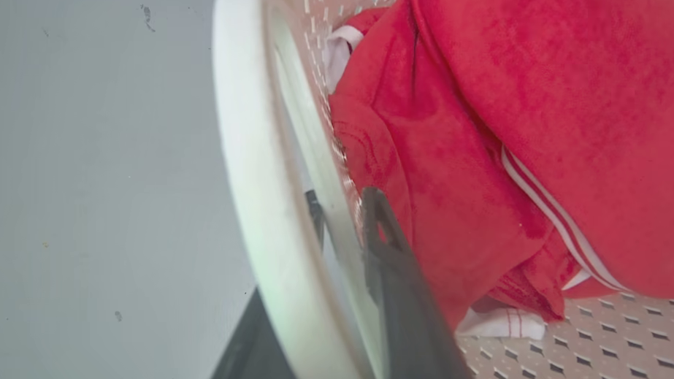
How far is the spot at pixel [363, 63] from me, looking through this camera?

213 millimetres.

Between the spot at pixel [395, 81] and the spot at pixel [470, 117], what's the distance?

53 millimetres.

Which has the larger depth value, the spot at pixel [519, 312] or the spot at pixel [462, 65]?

The spot at pixel [519, 312].

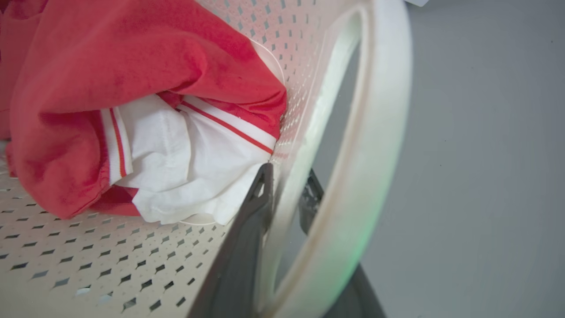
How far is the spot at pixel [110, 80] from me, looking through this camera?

144 millimetres.

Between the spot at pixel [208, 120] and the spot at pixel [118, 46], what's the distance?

90 millimetres.

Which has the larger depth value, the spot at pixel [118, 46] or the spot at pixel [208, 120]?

The spot at pixel [208, 120].

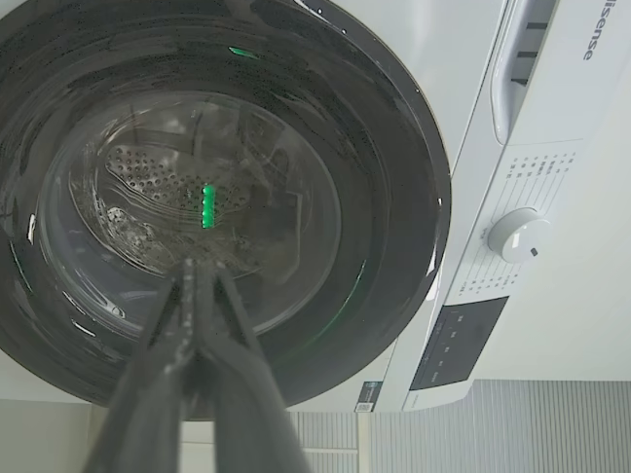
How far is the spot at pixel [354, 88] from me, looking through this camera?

400 millimetres.

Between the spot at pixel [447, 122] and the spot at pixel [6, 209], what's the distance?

424 millimetres.

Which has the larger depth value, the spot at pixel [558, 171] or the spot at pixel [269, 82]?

The spot at pixel [558, 171].

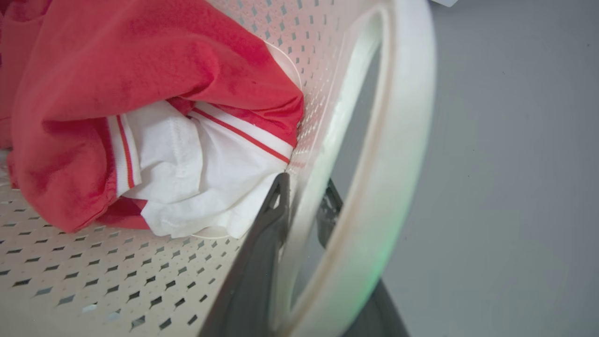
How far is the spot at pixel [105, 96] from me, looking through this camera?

143 millimetres.

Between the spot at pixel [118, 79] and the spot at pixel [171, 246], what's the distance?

144 millimetres.

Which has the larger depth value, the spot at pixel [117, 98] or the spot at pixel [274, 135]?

The spot at pixel [274, 135].

